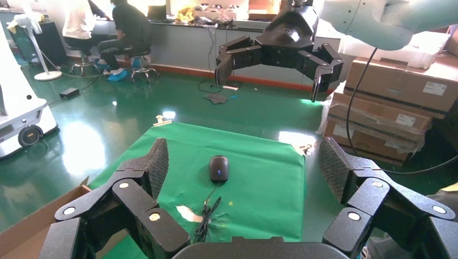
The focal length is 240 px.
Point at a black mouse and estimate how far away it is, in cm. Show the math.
Position in the image: (219, 169)
Edges: (218, 155), (218, 183)
Span in the image = 183 - 155 = 28 px
True span ~ 8.2 cm
Depth = focal length * true span / span in the image = 240 * 8.2 / 28 = 70.3 cm
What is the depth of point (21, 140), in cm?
190.0
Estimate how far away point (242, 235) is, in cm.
54.7
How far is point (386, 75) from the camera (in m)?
1.558
